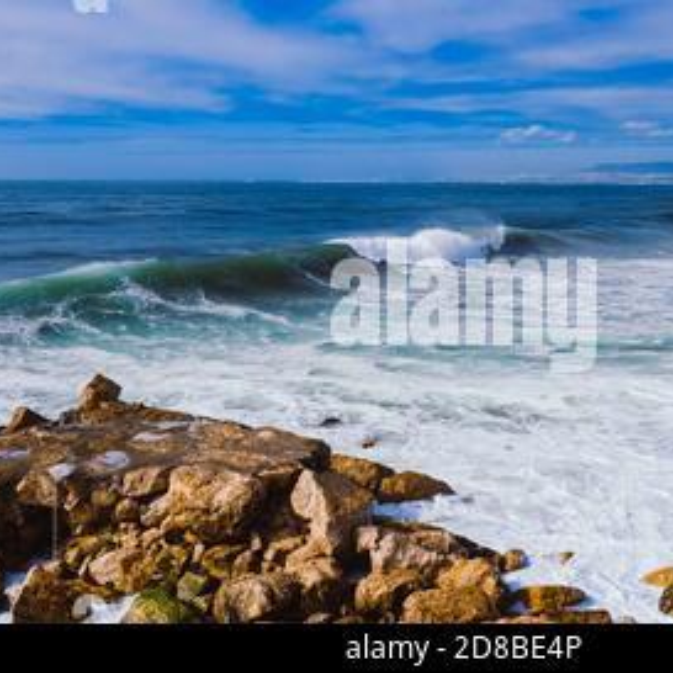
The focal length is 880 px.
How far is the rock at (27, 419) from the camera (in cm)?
772.3
